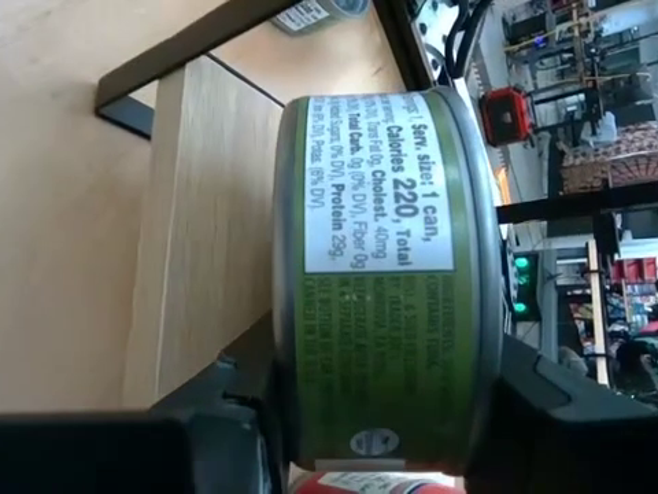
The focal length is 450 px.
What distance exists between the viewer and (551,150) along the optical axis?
4.626m

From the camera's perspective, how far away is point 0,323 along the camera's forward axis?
11.0 cm

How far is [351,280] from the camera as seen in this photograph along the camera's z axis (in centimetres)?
6.7

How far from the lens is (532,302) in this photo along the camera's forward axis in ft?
10.483

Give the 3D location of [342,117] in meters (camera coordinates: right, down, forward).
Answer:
(0.002, -0.023, 0.080)

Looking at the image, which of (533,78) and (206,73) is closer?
(206,73)

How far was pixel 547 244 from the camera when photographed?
3810 millimetres

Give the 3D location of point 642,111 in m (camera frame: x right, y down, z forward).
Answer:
(2.810, -1.213, 4.074)

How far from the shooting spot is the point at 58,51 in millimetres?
130

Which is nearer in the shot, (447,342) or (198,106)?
(447,342)

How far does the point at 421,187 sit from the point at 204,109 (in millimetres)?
75

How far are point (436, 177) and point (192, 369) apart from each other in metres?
0.075

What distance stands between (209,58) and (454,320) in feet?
0.334

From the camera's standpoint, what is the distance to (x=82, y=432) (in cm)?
3.4

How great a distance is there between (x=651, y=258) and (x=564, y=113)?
63.95 inches

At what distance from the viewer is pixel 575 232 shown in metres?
3.749

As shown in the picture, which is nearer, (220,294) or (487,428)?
(487,428)

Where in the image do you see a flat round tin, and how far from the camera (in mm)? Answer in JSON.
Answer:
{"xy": [384, 275], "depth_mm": 66}
